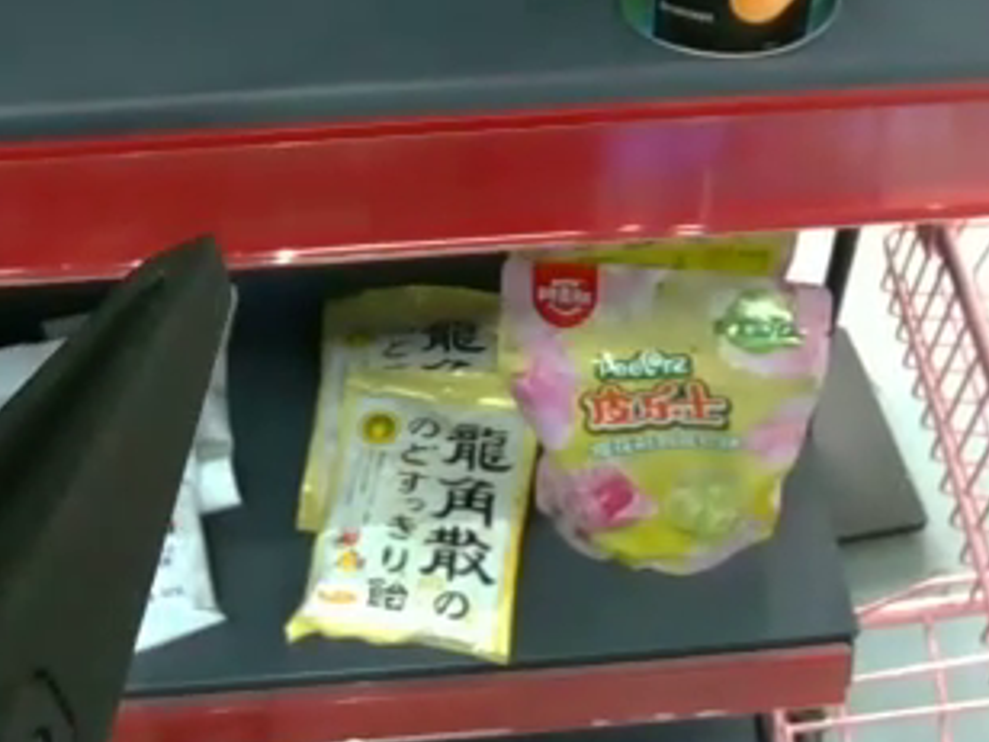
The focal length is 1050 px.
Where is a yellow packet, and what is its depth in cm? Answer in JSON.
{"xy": [415, 544], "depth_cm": 66.0}
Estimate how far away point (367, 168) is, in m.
0.286
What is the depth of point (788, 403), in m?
0.563
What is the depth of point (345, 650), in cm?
63.1
